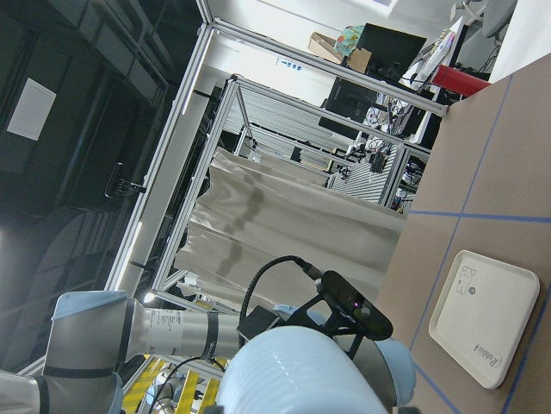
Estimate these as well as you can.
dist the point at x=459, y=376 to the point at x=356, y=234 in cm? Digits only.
124
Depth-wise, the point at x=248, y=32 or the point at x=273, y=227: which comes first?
point at x=248, y=32
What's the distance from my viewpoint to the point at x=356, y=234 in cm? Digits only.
202
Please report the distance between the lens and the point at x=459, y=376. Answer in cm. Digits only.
80
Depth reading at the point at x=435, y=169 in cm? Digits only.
135
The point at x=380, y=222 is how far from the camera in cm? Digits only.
198
